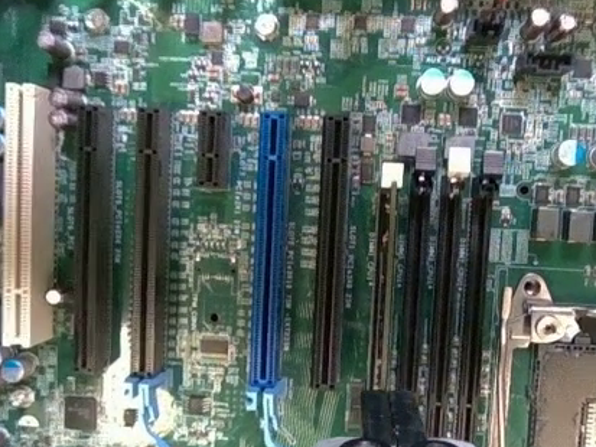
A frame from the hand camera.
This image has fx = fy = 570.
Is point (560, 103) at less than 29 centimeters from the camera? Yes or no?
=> Yes
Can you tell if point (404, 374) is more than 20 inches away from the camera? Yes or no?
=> No
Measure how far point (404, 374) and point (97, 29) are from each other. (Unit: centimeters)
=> Approximately 15.5 centimeters.
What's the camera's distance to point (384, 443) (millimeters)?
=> It's about 114 millimeters away.
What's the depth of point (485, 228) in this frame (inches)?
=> Maybe 7.1 inches.
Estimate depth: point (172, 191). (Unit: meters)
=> Its depth is about 0.196 meters.
